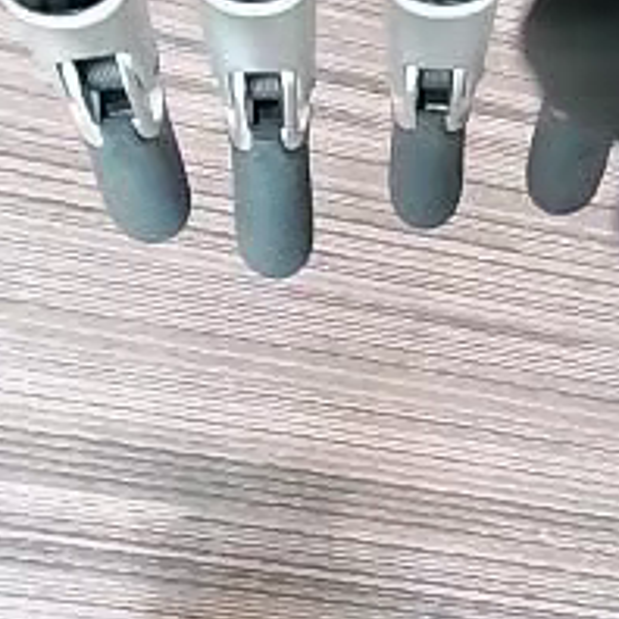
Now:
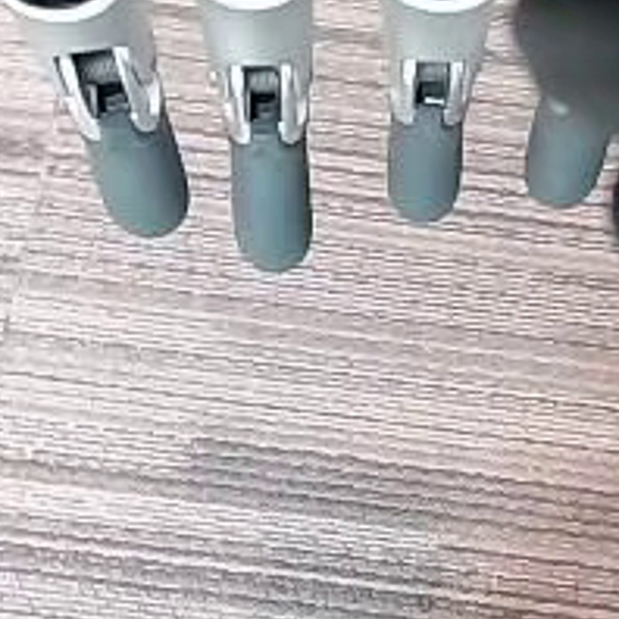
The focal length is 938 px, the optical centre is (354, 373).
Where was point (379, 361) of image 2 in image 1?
[140, 359]
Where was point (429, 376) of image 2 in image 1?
[184, 374]
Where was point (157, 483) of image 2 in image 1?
out of view
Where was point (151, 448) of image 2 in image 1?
out of view
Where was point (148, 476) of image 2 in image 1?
out of view
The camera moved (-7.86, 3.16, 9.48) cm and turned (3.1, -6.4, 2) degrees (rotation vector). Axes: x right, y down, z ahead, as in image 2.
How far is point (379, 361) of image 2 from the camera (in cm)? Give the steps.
Same point in image 1: (140, 359)
Lens distortion: small
With the camera's turn undone = (140, 359) rotated by (-3.1, 6.4, -2) degrees = (248, 415)
Disparity in x = 248 − 379 = -131 px
Pixels from centre = 248 − 354 = -106 px
Depth = (focal length × move right − pixels from centre × move ahead) ÷ disparity = (938 × (-7.86) − (-106) × 9.48) ÷ (-131) = (-7372.68 − (-1004.88)) ÷ (-131) = -6367.8 ÷ (-131) = 48.6 cm
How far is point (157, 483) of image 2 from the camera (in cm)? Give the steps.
Same point in image 1: out of view, so can't triangulate
Estimated depth ≈ 46.2 cm
